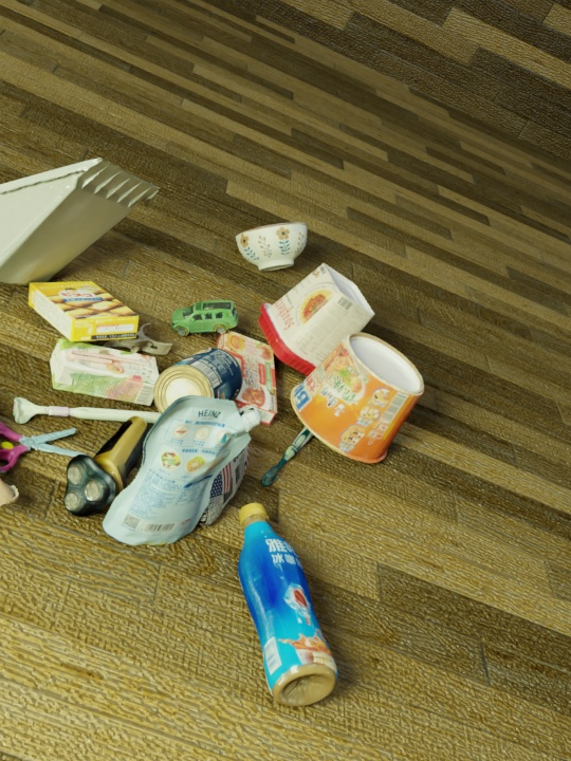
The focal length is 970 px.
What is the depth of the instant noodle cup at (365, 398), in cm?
125.4
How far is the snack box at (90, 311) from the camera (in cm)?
118.2
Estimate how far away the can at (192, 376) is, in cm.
114.2
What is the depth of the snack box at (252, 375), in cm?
127.0
